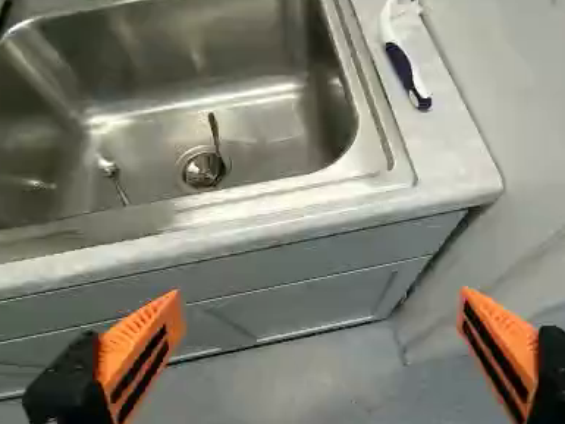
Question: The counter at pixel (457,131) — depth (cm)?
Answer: I'd estimate 39.5 centimetres.

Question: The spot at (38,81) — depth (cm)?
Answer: I'd estimate 65.3 centimetres.

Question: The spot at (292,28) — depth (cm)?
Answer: I'd estimate 62.9 centimetres.

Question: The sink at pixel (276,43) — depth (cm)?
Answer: I'd estimate 66.4 centimetres.

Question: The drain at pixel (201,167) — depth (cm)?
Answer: I'd estimate 68.8 centimetres.

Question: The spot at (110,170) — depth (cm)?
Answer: I'd estimate 68.8 centimetres.

